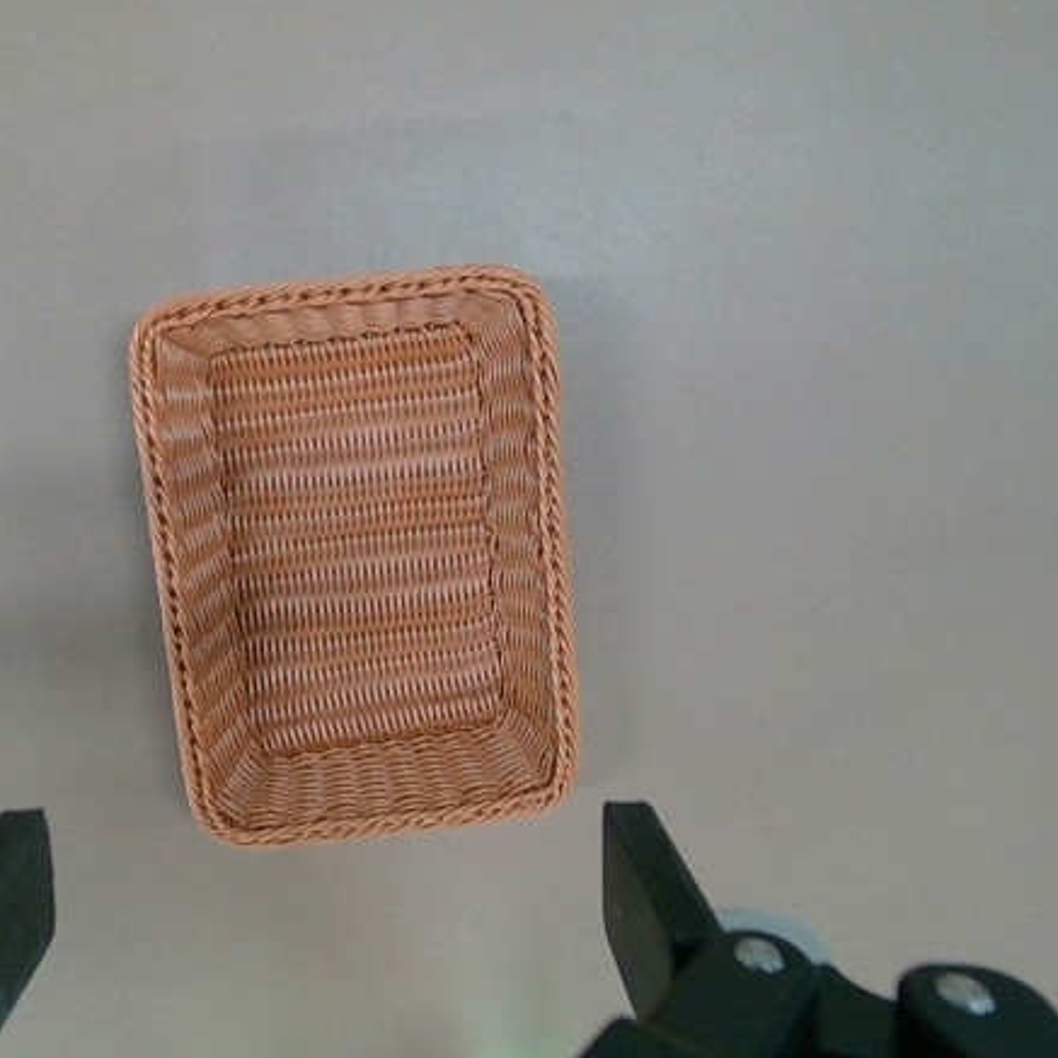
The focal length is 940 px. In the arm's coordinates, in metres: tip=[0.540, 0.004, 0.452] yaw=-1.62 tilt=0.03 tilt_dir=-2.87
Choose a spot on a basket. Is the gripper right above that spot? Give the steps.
Basket: at (349, 434)
Spot straight below the gripper: (360, 472)
Gap right in the image ≈ -0.006 m
Gap up in the image ≈ 0.025 m
Image right, in the arm's axes = (cos(yaw), sin(yaw)) = (cos(-1.62), sin(-1.62)) = (-0.049, -0.999)
Image up, in the arm's axes = (-sin(yaw), cos(yaw)) = (0.999, -0.049)
Move = gap right * image right + gap up * image up = -0.006 * (-0.049, -0.999) + 0.025 * (0.999, -0.049) = (0.025, 0.005) m
Goal = tip + move = (0.540, 0.004) + (0.025, 0.005) = (0.565, 0.009) m
Distance to move = sqrt(0.025^2 + 0.005^2) = 0.025 m
Lined up (within 0.02 m)? 0.025 >= 0.02, so no
